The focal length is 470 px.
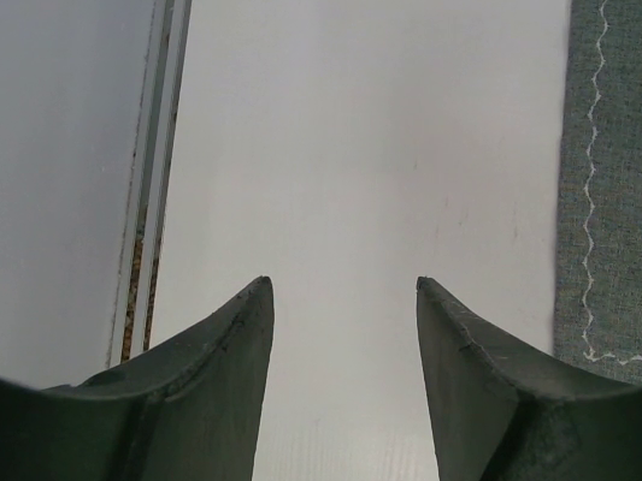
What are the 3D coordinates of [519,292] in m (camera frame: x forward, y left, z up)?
(0.291, -0.127, -0.033)

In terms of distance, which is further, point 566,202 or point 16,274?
point 16,274

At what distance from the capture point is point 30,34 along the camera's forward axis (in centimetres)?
32.3

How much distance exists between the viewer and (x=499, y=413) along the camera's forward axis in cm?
6.8

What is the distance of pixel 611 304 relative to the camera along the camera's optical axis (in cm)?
27.6

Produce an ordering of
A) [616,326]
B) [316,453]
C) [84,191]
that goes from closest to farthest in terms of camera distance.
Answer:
[616,326] < [316,453] < [84,191]

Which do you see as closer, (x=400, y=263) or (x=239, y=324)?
(x=239, y=324)

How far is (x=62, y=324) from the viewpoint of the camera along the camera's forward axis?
0.38 metres

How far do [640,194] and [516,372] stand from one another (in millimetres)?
263

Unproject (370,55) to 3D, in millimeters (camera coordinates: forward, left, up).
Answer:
(326, -35, 131)

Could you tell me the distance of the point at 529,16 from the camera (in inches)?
11.71

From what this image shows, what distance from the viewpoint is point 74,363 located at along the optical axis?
0.39 m

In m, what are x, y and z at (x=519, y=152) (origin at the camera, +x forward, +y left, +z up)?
(0.295, -0.129, 0.057)

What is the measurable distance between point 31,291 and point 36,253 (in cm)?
2.8

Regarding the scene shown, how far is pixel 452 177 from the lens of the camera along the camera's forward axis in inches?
12.05

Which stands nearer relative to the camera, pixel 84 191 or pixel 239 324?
pixel 239 324

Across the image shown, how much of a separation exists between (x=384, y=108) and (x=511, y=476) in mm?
286

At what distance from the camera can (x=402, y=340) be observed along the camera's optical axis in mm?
310

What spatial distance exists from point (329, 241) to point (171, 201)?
12.9cm

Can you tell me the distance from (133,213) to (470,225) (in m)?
0.29

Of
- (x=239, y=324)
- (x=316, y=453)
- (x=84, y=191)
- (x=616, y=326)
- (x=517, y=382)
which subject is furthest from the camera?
(x=84, y=191)

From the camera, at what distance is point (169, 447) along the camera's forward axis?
66 millimetres

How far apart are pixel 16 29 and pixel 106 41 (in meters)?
0.08
